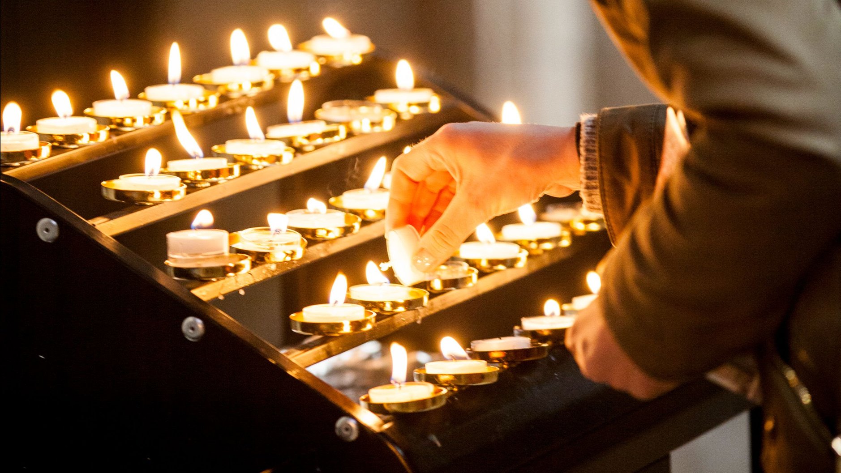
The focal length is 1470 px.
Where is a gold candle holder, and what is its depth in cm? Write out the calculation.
Location: (407, 405)
Edges: (362, 406), (446, 399)
Apparent size = √((446 − 362)² + (406 − 399)²) = 84 px
Real size ≈ 4.8 cm
Depth = focal length × real size / apparent size = 1470 × 4.8 / 84 = 84.0 cm
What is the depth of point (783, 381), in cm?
75.8
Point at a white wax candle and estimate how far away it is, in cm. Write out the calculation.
Location: (400, 392)
Edges: (368, 396), (434, 389)
Apparent size = √((434 − 368)² + (396 − 389)²) = 66 px
Real size ≈ 3.8 cm
Depth = focal length × real size / apparent size = 1470 × 3.8 / 66 = 84.6 cm
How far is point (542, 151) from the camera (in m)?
0.985
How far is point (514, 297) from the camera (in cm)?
117.8
